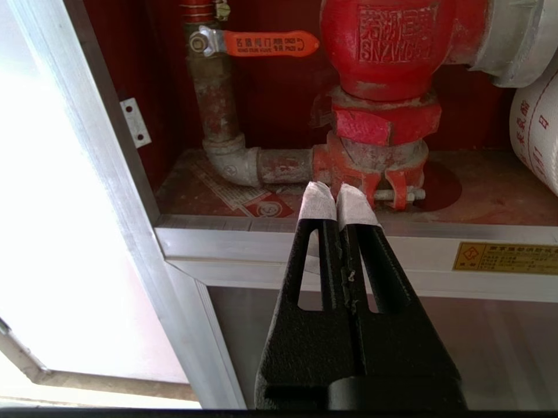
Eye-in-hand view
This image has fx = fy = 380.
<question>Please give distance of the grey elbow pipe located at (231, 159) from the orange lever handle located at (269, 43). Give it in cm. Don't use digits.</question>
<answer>thirteen centimetres</answer>
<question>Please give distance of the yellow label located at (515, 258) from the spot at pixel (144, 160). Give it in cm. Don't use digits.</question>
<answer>thirty-five centimetres</answer>
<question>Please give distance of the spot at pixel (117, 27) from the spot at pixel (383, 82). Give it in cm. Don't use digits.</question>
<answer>twenty-two centimetres</answer>
